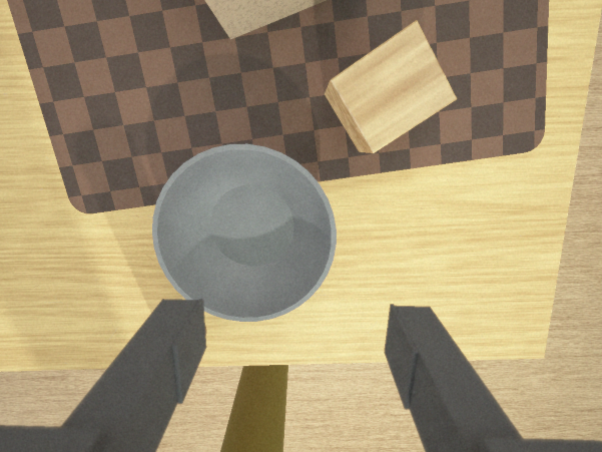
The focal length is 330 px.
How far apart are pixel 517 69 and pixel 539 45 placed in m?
0.018

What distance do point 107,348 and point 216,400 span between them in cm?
96.9

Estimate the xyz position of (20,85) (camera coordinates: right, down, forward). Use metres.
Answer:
(-0.175, -0.088, 0.204)

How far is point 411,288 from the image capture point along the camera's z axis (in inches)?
9.27

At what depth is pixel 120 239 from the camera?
0.228 metres

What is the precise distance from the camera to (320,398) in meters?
1.075

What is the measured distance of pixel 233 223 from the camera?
0.722 ft

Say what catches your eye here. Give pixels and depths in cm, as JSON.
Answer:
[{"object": "block", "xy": [390, 90], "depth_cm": 16.1}, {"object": "bowl", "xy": [244, 233], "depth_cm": 22.1}]

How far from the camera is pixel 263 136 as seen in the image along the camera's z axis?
0.210 m

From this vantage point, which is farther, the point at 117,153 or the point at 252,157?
the point at 117,153

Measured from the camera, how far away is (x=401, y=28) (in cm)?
19.5

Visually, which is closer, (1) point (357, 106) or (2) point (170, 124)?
(1) point (357, 106)

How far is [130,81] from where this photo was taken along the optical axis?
203 mm

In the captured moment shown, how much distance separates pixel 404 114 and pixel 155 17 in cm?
15.7

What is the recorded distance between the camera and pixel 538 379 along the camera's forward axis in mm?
1055

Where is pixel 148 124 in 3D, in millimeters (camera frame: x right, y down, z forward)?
(-97, -65, 209)

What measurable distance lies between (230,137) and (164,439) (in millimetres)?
1269

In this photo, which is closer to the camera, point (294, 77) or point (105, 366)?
point (294, 77)
